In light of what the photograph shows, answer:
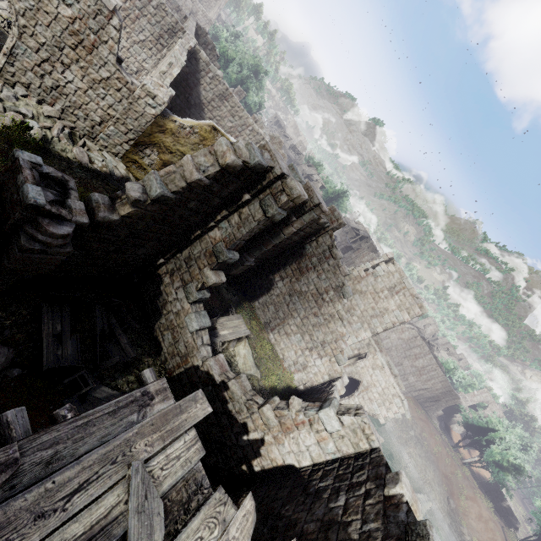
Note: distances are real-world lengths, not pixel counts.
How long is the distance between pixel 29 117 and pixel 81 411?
42.0ft

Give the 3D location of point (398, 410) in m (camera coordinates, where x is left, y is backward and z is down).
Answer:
(-9.42, -19.89, 10.29)

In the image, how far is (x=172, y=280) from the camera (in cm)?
1076

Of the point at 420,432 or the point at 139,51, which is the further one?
the point at 420,432

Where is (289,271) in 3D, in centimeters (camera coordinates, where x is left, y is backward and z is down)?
(-130, -1855, 9)

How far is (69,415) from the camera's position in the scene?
9.00 feet

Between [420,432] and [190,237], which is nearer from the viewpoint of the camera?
[190,237]

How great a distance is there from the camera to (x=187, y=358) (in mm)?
10344

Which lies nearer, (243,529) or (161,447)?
(161,447)

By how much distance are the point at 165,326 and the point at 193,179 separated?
6.22 meters

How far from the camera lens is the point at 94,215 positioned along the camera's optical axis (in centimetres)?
707

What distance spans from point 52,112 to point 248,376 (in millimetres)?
16265

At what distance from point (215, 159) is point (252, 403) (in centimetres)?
793

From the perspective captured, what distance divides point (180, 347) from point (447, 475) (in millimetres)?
49148

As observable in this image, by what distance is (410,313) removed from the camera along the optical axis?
19484mm

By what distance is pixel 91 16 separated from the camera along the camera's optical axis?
36.4ft

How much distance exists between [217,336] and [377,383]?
45.7 ft

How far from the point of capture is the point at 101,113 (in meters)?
13.6

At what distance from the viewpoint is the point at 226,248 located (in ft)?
32.2

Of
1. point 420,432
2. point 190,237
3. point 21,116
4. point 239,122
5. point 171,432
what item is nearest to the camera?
point 171,432

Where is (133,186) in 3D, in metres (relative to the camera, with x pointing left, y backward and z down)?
(3.66, -7.26, -2.26)

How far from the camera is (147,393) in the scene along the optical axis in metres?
3.50

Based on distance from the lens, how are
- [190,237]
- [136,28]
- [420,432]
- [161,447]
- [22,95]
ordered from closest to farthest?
[161,447]
[190,237]
[22,95]
[136,28]
[420,432]
